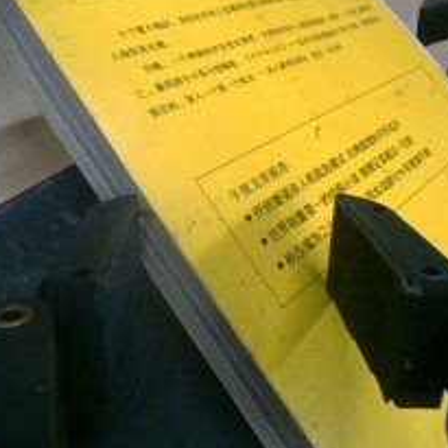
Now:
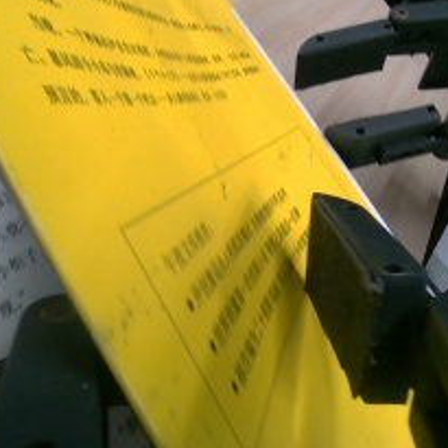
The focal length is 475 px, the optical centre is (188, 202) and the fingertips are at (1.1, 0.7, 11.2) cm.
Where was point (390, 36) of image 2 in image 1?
out of view
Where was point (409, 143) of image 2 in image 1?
out of view
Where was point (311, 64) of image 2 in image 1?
[432, 19]
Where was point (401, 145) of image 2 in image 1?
out of view
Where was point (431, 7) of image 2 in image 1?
out of view
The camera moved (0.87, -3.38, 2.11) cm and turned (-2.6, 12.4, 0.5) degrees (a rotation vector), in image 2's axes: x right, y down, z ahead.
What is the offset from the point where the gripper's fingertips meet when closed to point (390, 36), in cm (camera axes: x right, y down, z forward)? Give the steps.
In image 1: out of view, so can't triangulate
Depth ~ 18.7 cm
Right of the camera = (x - centre x) * depth / focal length = (390 - 188) * 18.7 / 475 = 8.0 cm
Down from the camera = (y - centre y) * depth / focal length = (36 - 202) * 18.7 / 475 = -6.5 cm
Offset = (right, down, depth) - fingertips = (8.0, -6.5, 18.7) - (1.1, 0.7, 11.2) = (6.9, -7.2, 7.5) cm
If I closed now, would that point be between the fingertips? no
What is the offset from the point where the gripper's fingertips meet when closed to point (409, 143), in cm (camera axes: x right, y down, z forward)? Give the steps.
In image 1: out of view, so can't triangulate
Depth ~ 17.0 cm
Right of the camera = (x - centre x) * depth / focal length = (409 - 188) * 17.0 / 475 = 7.9 cm
Down from the camera = (y - centre y) * depth / focal length = (143 - 202) * 17.0 / 475 = -2.1 cm
Offset = (right, down, depth) - fingertips = (7.9, -2.1, 17.0) - (1.1, 0.7, 11.2) = (6.8, -2.8, 5.8) cm
If I closed now, would that point be between the fingertips? no
